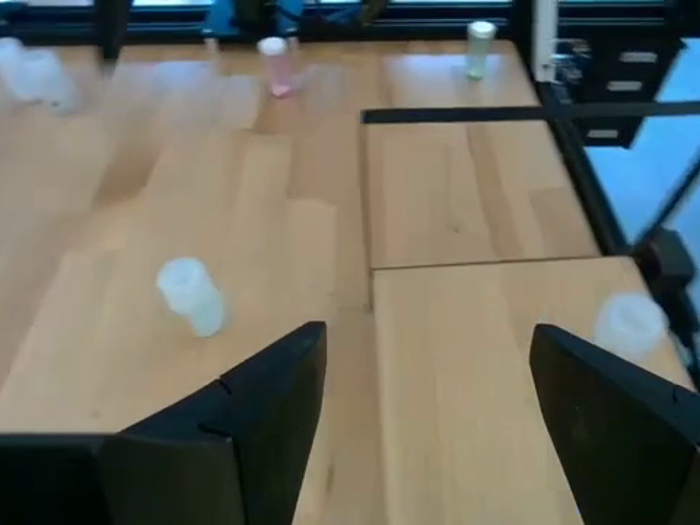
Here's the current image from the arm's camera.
Between the point at (148, 306) and the point at (445, 387), the greater distance from the camera belongs to the point at (148, 306).
Measured in 3D, the distance from the bottles near (190, 296) to the point at (632, 114) is 296 millimeters.
Measured from the camera, the bottles near (190, 296) sits behind the point at (589, 463) by 259 millimeters.
In camera coordinates, the point at (171, 114) has a depth of 560 millimeters.
From the lens, the point at (162, 356) is about 367 millimeters away.
Measured point to point, the point at (589, 463) and the point at (171, 114) are 579 millimeters apart.
The point at (654, 333) appears at a camera distance of 239 millimeters.
The point at (445, 387) and the point at (162, 356) sit about 215 millimeters from each other.
